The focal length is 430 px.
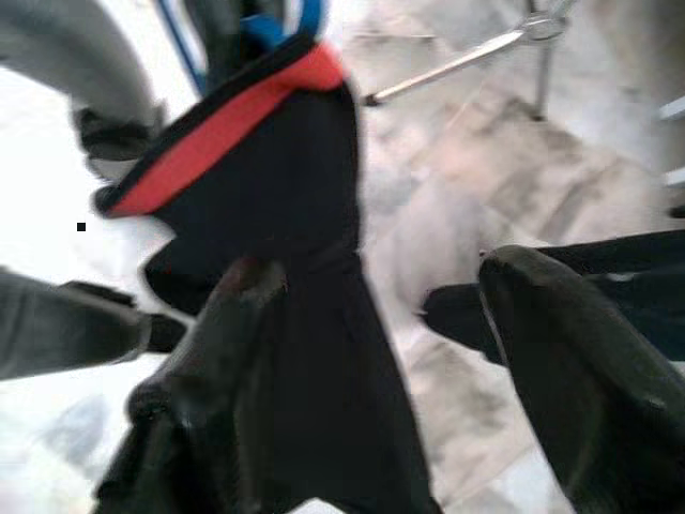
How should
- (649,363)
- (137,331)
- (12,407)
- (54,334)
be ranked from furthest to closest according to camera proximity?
(12,407) > (137,331) > (54,334) > (649,363)

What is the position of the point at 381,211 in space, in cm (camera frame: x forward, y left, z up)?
(96.5, -8.5, 8.9)

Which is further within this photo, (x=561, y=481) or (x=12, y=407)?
(x=12, y=407)

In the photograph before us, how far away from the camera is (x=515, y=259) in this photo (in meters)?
0.091

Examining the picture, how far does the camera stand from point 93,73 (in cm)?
32.6

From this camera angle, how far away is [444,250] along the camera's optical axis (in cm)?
98.2

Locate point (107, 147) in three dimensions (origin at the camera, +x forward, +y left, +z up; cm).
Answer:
(42.8, 23.5, 10.4)

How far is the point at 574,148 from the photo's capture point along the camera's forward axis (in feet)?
3.670

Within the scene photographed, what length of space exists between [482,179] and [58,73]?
2.976ft

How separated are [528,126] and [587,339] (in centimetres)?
116.7

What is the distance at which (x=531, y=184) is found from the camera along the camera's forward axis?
1.066m

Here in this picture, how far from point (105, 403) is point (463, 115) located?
0.996 m

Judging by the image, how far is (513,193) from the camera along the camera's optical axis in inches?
41.32

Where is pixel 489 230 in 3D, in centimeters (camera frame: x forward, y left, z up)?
(101.6, -34.4, 4.9)

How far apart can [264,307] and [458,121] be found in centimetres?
107.2

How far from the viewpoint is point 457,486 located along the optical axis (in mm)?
910

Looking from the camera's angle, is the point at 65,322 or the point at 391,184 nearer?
the point at 65,322

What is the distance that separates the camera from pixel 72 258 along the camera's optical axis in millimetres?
782

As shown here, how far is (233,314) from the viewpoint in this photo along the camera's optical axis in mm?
67

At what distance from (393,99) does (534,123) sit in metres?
0.382

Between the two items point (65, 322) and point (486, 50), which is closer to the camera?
point (65, 322)

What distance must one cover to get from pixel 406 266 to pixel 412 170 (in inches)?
8.81

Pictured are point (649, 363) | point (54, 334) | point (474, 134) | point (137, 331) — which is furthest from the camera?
point (474, 134)
